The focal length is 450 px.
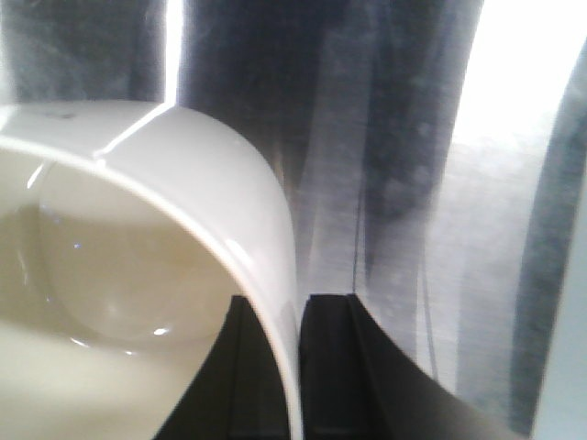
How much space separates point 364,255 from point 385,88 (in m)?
0.086

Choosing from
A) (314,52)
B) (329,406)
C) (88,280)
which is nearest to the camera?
(329,406)

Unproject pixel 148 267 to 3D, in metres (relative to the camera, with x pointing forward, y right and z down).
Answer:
(0.188, -0.060, 0.026)

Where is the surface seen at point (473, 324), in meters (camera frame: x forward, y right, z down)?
(0.234, 0.092, 0.062)

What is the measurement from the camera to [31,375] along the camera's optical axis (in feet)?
0.521

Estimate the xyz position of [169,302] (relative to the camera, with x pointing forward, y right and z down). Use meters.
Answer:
(0.187, -0.051, 0.040)

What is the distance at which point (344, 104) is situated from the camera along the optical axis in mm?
230

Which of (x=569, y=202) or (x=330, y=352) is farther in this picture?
(x=569, y=202)

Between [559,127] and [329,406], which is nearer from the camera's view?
[329,406]

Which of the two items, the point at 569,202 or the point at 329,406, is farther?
the point at 569,202

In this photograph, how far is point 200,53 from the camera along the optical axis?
231 mm

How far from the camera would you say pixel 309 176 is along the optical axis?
23.2cm

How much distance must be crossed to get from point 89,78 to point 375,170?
6.04 inches

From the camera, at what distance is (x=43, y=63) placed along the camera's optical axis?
0.772 ft

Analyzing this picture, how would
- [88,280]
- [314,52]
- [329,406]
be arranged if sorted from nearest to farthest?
1. [329,406]
2. [88,280]
3. [314,52]

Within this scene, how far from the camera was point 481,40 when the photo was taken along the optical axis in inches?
8.95

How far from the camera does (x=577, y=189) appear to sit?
0.232m

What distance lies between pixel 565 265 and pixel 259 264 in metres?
0.213

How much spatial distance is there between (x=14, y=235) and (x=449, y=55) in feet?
0.685

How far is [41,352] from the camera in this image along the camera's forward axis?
0.548 ft

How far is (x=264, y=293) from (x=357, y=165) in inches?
6.45

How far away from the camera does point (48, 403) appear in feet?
0.497

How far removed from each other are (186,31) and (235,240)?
18.6 centimetres
